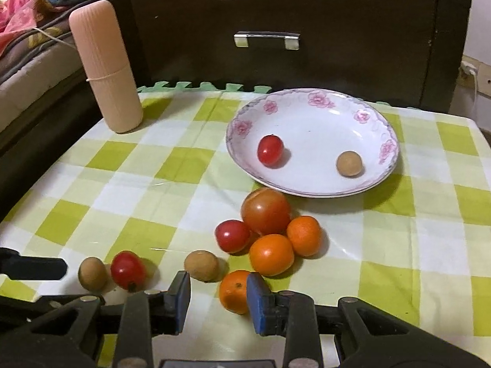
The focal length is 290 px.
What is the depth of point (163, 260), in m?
0.256
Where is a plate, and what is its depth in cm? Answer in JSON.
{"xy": [317, 125], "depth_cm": 32.9}
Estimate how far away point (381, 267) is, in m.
0.214
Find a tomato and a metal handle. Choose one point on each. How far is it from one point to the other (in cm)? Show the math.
Tomato: at (233, 235), depth ~ 24.0 cm
Metal handle: at (244, 39), depth ~ 35.5 cm
Gap across the image ~ 26.1 cm
Depth gap = 35.5 - 24.0 = 11.5 cm
Total distance = sqrt(gap across the image**2 + depth gap**2) = sqrt(26.1**2 + 11.5**2) = 28.5 cm
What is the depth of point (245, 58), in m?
0.397
